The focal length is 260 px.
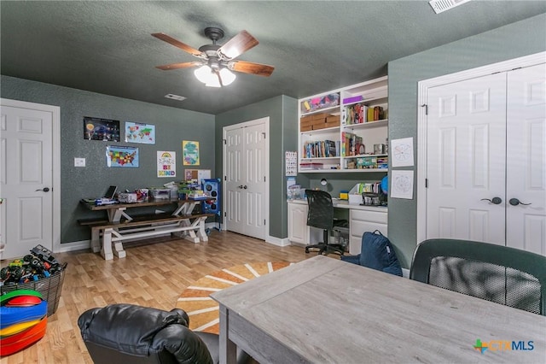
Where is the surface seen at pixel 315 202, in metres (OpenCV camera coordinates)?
(0.59, 0.28, 3.68)

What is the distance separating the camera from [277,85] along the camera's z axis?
3.74 metres

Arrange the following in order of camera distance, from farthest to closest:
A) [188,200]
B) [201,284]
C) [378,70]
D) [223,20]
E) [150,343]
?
1. [188,200]
2. [378,70]
3. [201,284]
4. [223,20]
5. [150,343]

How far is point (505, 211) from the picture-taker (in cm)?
234

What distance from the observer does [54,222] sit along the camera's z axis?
12.6 ft

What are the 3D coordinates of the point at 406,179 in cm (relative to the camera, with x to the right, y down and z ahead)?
(148, -2, 291)

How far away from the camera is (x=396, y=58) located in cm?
290

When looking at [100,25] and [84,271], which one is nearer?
[100,25]

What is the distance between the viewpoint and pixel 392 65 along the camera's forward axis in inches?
117

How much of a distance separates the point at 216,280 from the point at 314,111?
2.95 meters

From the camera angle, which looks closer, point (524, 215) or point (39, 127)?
point (524, 215)

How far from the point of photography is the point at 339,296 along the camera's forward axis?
962mm

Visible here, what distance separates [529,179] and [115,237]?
4.83m

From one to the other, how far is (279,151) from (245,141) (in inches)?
36.9

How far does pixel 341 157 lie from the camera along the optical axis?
12.8 ft

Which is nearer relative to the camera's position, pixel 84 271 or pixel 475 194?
pixel 475 194

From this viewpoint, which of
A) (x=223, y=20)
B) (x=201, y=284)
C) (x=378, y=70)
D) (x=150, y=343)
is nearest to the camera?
(x=150, y=343)

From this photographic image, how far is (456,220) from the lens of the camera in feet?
8.57

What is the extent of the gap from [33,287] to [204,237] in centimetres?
266

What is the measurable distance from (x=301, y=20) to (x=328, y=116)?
2032 millimetres

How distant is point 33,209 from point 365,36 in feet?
15.6

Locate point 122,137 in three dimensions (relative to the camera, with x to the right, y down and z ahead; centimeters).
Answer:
(-255, -75, 445)

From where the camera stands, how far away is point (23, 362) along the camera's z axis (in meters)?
1.63
